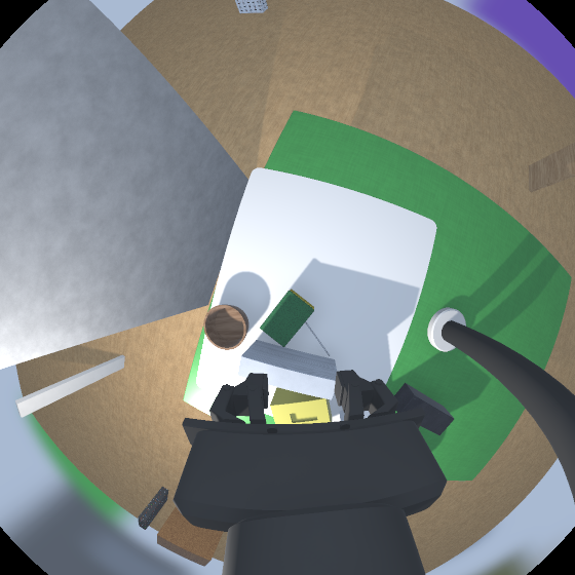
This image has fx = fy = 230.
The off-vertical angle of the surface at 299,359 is 0 degrees.
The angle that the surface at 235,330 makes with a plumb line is 90 degrees.
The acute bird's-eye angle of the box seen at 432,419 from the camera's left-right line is 33 degrees.
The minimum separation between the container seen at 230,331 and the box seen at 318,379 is 1.7 centimeters.
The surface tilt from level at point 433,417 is 0 degrees.
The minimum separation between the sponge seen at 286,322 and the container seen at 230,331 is 2.5 centimeters.
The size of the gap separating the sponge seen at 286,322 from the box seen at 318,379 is 1.3 centimeters.
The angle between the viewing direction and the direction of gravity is 8 degrees.
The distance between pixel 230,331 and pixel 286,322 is 12.8 centimeters.
